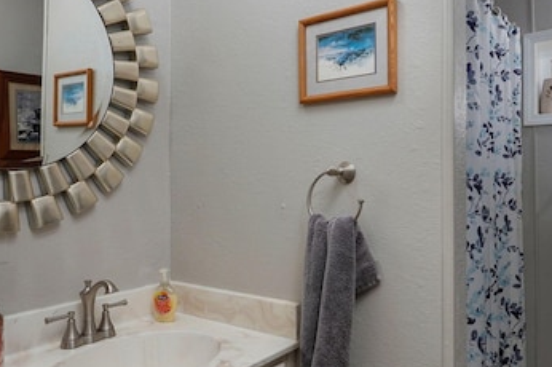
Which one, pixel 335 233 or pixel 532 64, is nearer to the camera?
pixel 335 233

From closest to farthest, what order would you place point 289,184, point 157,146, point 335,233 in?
point 335,233 → point 289,184 → point 157,146

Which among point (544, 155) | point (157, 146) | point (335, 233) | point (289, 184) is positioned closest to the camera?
point (335, 233)

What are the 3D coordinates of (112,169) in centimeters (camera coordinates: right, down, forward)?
(-52, -4, 147)

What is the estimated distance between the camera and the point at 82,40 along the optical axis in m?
1.41

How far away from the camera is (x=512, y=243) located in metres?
2.12

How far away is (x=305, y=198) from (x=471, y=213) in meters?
0.73

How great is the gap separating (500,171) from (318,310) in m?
1.25

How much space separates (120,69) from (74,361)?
0.88m

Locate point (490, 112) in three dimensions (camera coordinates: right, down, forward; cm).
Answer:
(91, -30, 185)

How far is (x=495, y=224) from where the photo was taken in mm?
1903

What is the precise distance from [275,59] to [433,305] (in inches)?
33.4

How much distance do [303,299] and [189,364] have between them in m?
0.43

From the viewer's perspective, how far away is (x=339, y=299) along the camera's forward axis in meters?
1.14

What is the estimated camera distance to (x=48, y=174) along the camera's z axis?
133cm

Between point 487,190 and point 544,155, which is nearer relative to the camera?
point 487,190

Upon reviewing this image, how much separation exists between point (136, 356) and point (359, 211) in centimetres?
80

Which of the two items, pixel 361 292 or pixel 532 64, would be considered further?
pixel 532 64

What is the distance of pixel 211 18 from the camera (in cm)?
155

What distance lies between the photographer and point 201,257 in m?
1.57

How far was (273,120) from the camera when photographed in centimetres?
139

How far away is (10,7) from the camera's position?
129cm

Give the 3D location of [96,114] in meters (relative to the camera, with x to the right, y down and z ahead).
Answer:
(-0.55, -0.21, 1.43)
